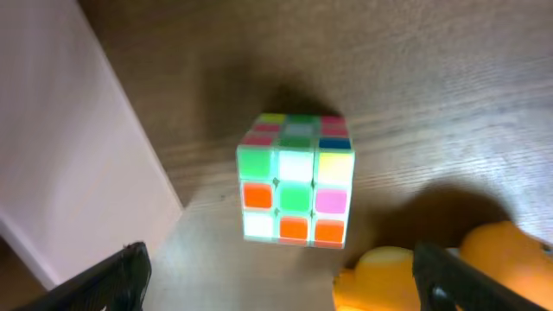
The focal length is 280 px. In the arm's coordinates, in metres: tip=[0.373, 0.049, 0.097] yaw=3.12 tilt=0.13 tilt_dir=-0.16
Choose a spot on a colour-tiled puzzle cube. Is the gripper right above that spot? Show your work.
Colour-tiled puzzle cube: pixel (295, 150)
Spot straight below the gripper: (287, 183)
Offset right in the picture ≈ 0.004 m
Offset up in the picture ≈ 0.018 m
Picture right, in the arm's axes = (cos(yaw), sin(yaw)) = (cos(3.12), sin(3.12)) = (-1.000, 0.022)
Picture up, in the arm's axes = (-sin(yaw), cos(yaw)) = (-0.022, -1.000)
Move = offset right * picture right + offset up * picture up = 0.004 * (-1.000, 0.022) + 0.018 * (-0.022, -1.000) = (-0.004, -0.018) m
Target = tip + move = (0.373, 0.049) + (-0.004, -0.018) = (0.369, 0.031) m
Length of the move = sqrt((-0.004)^2 + (-0.018)^2) = 0.018 m
Lined up (within 0.02 m)? 0.018 < 0.02, so yes
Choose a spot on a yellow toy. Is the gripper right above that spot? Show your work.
Yellow toy: pixel (375, 288)
Spot straight below the gripper: (287, 183)
Offset right in the picture ≈ 0.057 m
Offset up in the picture ≈ -0.078 m
Picture right, in the arm's axes = (cos(yaw), sin(yaw)) = (cos(3.12), sin(3.12)) = (-1.000, 0.022)
Picture up, in the arm's axes = (-sin(yaw), cos(yaw)) = (-0.022, -1.000)
Move = offset right * picture right + offset up * picture up = 0.057 * (-1.000, 0.022) + (-0.078) * (-0.022, -1.000) = (-0.055, 0.079) m
Target = tip + move = (0.373, 0.049) + (-0.055, 0.079) = (0.318, 0.128) m
Length of the move = sqrt((-0.055)^2 + 0.079^2) = 0.096 m
Lined up (within 0.02 m)? 0.096 >= 0.02, so no
